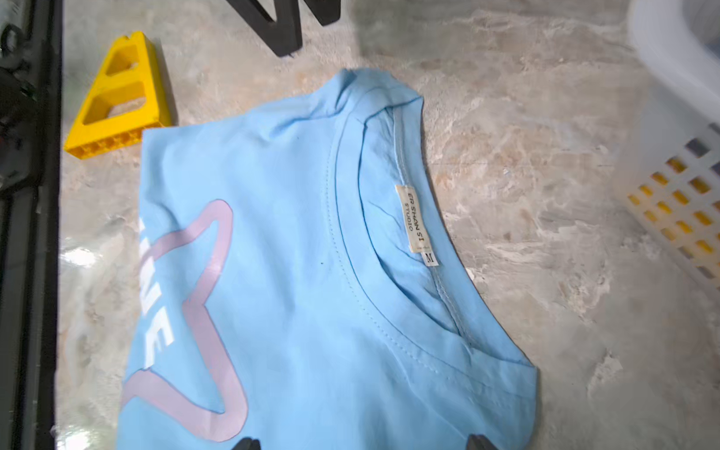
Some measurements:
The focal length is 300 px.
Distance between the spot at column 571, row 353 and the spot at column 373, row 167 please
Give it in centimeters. 15 cm
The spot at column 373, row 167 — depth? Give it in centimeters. 20 cm
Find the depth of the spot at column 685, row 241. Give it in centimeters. 14 cm
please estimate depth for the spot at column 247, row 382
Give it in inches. 7 in
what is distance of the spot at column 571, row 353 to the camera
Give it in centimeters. 16 cm
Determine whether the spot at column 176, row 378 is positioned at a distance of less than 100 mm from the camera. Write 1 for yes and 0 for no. 0
